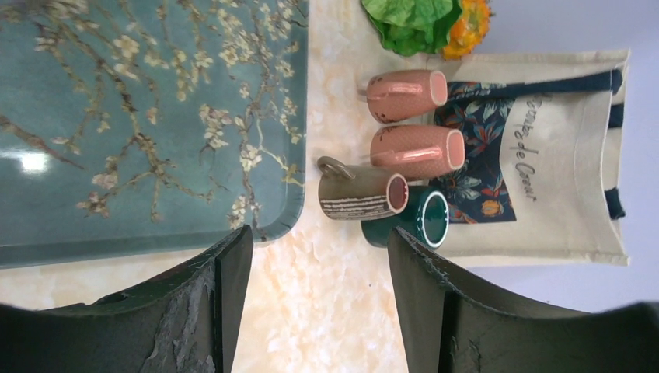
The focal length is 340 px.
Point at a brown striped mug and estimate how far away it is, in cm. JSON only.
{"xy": [360, 194], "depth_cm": 35.3}
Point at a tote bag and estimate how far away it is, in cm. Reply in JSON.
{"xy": [559, 155], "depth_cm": 36.2}
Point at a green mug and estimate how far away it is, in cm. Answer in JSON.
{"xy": [423, 217], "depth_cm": 40.8}
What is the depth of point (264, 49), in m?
0.33
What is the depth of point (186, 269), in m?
0.10
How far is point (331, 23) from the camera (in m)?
0.41
